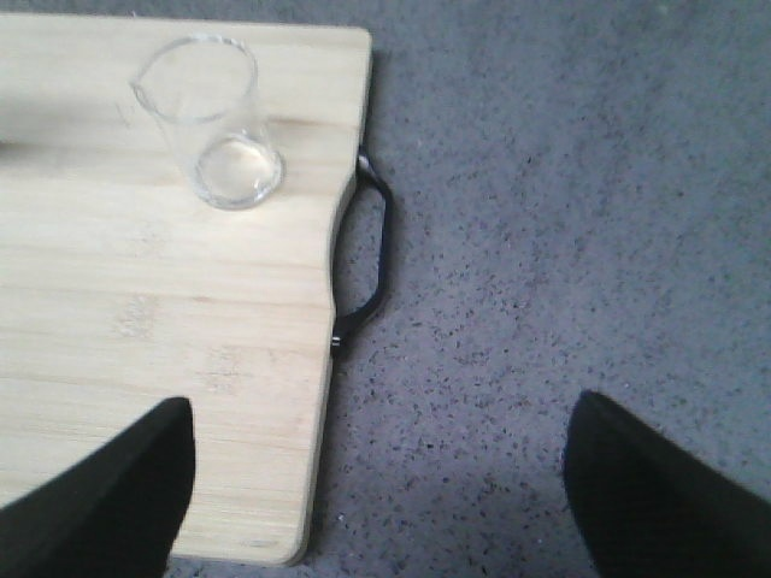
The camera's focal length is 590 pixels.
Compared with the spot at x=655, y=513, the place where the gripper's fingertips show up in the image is higher.
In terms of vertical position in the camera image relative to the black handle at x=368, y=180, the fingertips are further down.
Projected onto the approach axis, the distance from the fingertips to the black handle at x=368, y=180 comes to 20.2 centimeters.
